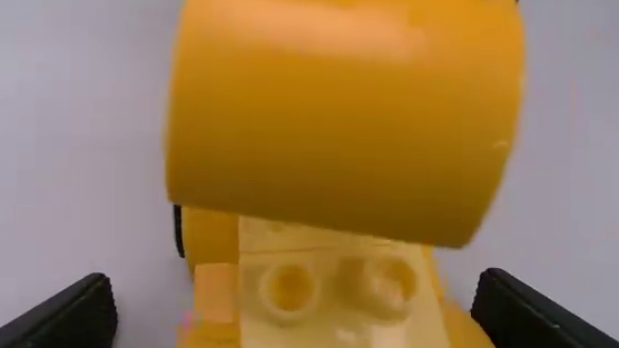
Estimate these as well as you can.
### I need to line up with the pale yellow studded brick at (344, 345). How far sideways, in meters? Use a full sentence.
The left-right offset of the pale yellow studded brick at (344, 345) with respect to the end effector is 0.007 m to the right.

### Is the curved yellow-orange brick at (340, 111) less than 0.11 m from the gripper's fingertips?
Yes

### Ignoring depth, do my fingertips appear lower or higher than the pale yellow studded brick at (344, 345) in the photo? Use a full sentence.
The fingertips are higher in the photo.

